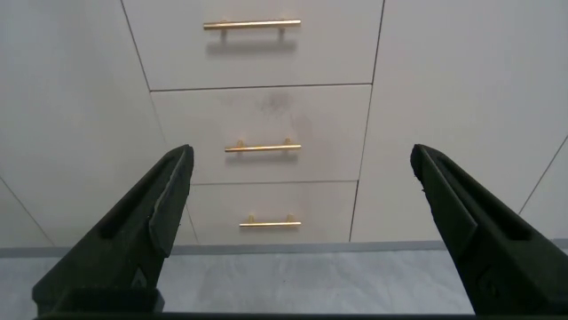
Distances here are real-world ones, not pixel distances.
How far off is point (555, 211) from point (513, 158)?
26.2 cm

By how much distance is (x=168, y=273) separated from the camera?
81.4 centimetres

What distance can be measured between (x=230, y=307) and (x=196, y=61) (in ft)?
1.969

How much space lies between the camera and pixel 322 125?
0.575m

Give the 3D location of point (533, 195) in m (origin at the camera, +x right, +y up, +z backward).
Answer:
(0.606, -0.086, -0.693)

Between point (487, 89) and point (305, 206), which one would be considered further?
point (305, 206)

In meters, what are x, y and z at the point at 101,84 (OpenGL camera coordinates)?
(-0.331, 0.138, -0.527)

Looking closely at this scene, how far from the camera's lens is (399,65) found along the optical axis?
0.499 m

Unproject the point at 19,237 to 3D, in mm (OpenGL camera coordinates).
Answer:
(-769, -229, -844)

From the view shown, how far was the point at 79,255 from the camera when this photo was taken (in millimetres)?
73

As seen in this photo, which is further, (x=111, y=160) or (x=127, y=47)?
(x=111, y=160)

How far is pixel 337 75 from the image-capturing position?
1.675ft

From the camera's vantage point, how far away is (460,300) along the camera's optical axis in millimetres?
728

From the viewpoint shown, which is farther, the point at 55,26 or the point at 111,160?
the point at 111,160

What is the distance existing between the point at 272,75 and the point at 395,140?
0.286m

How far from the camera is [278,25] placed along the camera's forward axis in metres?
0.452

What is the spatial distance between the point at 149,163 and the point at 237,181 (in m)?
0.198

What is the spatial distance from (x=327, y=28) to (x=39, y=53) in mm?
491

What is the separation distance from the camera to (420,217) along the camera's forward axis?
2.447 ft

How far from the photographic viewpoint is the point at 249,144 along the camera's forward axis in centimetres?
60.7

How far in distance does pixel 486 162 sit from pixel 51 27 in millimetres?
866
